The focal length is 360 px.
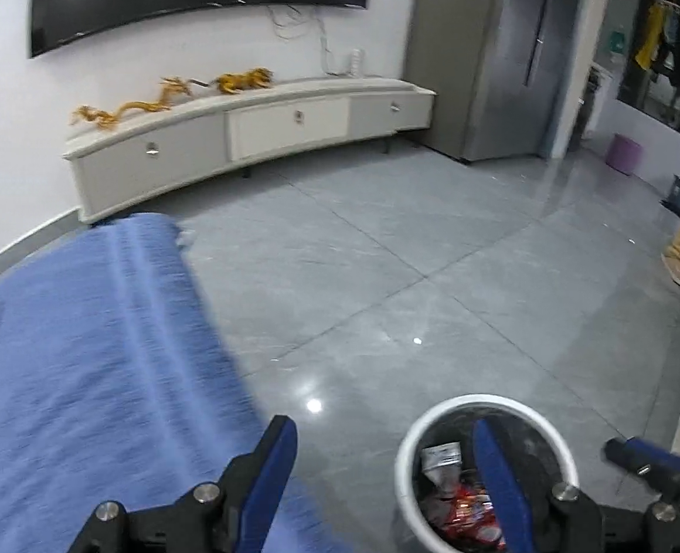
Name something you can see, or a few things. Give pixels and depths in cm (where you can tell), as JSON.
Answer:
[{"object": "white-rimmed round bin", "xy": [418, 441], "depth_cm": 41.0}, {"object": "blue cloth-covered table", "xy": [69, 372]}, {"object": "low white cabinet", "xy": [251, 131], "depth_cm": 138.4}]

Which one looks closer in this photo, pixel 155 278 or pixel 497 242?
pixel 155 278

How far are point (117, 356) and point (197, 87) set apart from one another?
1.428m

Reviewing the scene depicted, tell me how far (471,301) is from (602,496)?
670mm

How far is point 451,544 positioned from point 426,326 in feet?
1.946

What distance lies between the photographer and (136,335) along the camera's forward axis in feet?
0.860

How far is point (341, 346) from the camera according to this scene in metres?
0.868

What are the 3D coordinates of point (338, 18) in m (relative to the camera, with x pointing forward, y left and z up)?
(1.532, 0.057, 1.356)

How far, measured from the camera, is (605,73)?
2361 mm

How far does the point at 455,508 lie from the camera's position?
42.9cm

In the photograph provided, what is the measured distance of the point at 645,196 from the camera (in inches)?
91.13

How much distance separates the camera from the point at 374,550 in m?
0.494

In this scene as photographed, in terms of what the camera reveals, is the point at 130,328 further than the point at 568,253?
No

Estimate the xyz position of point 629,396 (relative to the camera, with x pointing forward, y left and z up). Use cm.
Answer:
(74.4, -82.6, -32.0)

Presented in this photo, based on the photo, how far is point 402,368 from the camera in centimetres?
82.0

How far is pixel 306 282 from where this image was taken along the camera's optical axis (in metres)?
1.050

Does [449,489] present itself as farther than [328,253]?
No

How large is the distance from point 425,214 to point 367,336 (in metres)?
0.710
